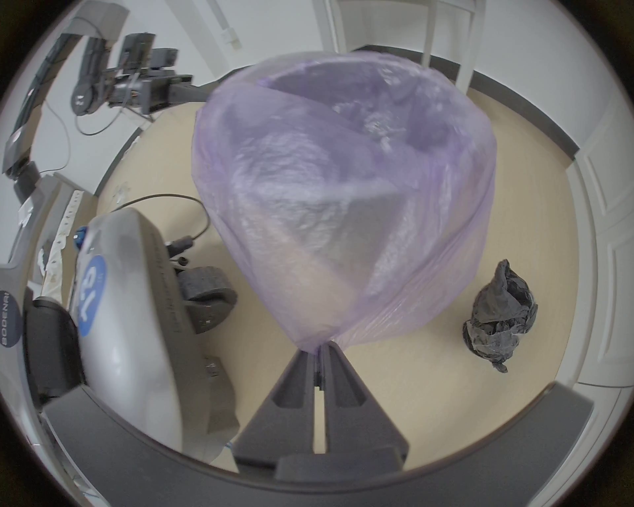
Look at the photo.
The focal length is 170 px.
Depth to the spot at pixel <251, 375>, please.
28.1 cm
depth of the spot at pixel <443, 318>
24.5 cm
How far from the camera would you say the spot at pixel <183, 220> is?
44.2 cm
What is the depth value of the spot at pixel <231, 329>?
31.4 cm
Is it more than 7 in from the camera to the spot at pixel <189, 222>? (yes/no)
yes
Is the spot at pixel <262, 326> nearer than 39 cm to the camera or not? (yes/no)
yes
